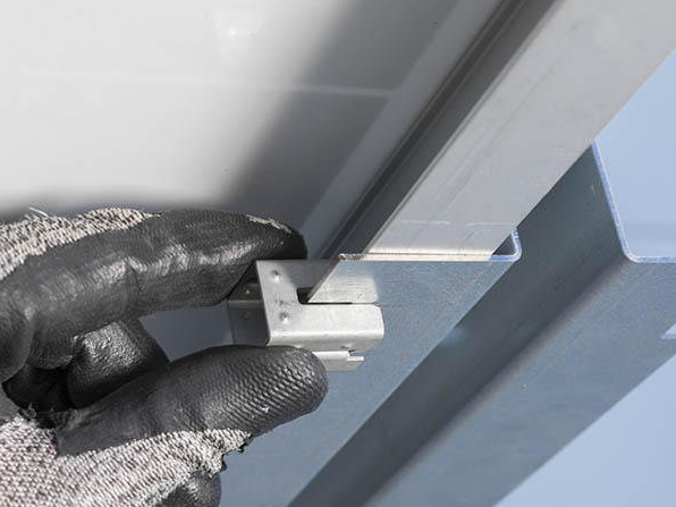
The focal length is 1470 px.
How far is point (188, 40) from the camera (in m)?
0.30
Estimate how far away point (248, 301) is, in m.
0.36
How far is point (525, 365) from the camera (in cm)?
42.5
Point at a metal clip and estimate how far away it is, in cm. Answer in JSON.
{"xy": [298, 318], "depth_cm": 34.9}
